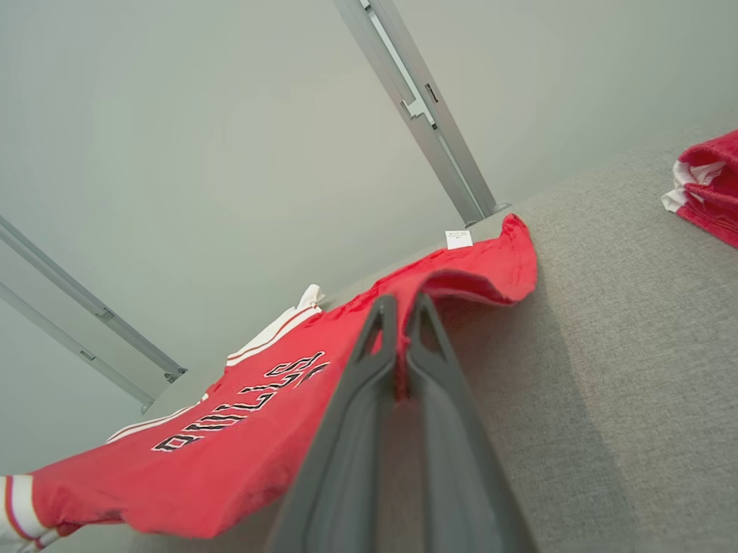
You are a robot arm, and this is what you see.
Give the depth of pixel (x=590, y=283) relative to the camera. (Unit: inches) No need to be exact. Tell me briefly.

The camera is separated from pixel (x=590, y=283) by 10 inches.

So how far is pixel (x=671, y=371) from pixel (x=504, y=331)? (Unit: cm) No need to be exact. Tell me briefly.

The 3D distance between pixel (x=671, y=371) and pixel (x=504, y=331) comes to 11 centimetres.

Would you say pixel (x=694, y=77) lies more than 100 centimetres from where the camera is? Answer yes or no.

No.

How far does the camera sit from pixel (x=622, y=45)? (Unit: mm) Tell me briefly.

Pixel (x=622, y=45) has a depth from the camera of 546 millimetres.

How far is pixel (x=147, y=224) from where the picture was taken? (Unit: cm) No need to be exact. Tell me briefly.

In camera coordinates, pixel (x=147, y=224) has a depth of 90 centimetres.

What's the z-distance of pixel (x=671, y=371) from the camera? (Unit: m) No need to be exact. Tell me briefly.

The distance between the lens and pixel (x=671, y=371) is 0.19 metres.

